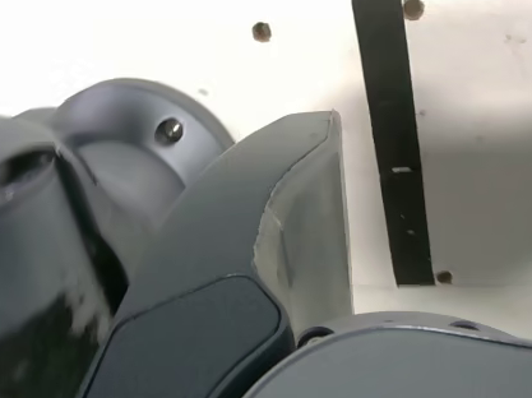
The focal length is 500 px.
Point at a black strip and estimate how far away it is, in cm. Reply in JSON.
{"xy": [376, 8], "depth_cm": 20.1}
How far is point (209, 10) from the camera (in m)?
0.21
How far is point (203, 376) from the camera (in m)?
0.06
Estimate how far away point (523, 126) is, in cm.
21.3
